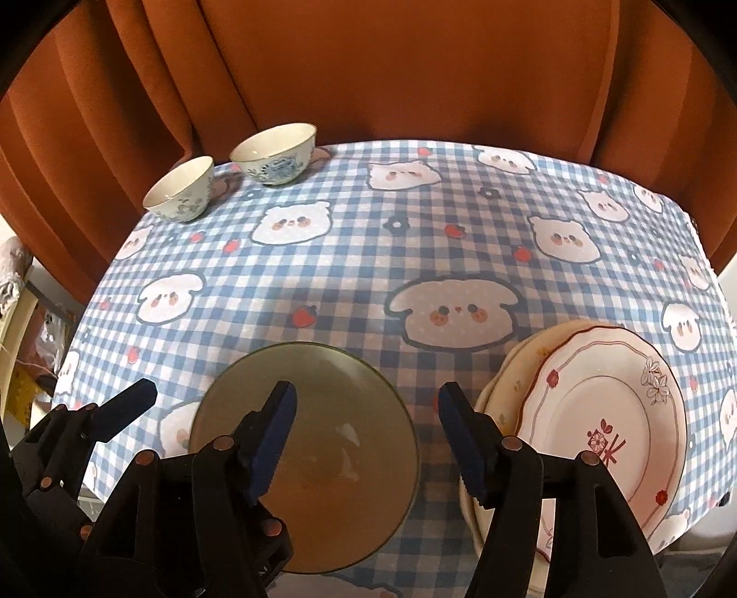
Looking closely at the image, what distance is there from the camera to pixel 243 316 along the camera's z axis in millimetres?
261

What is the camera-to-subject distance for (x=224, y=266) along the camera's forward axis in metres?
0.30

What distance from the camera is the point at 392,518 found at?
11.2 centimetres

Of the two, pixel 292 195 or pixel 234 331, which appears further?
pixel 292 195

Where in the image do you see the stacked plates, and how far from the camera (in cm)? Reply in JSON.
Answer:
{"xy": [594, 422], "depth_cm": 14.8}

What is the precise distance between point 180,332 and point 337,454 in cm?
22.0

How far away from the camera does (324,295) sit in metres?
0.26

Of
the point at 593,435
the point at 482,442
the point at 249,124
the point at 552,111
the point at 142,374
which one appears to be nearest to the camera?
the point at 482,442

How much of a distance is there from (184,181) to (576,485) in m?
0.54

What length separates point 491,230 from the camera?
0.952ft

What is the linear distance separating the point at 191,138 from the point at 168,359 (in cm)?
40.2

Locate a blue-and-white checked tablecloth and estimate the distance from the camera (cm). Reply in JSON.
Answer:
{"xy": [368, 257], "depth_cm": 28.3}

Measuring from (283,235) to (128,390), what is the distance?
245 millimetres

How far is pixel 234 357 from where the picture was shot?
238 millimetres

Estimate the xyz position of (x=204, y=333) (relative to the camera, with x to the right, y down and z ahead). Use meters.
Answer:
(-0.164, 0.018, 0.255)

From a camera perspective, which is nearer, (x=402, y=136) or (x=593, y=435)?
(x=593, y=435)

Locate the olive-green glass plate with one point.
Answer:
(322,441)

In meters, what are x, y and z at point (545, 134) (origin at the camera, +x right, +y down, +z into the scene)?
(0.303, -0.308, 0.335)

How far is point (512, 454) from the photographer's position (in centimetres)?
6.8

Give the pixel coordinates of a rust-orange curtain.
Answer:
(368, 69)

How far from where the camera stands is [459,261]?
0.881 feet
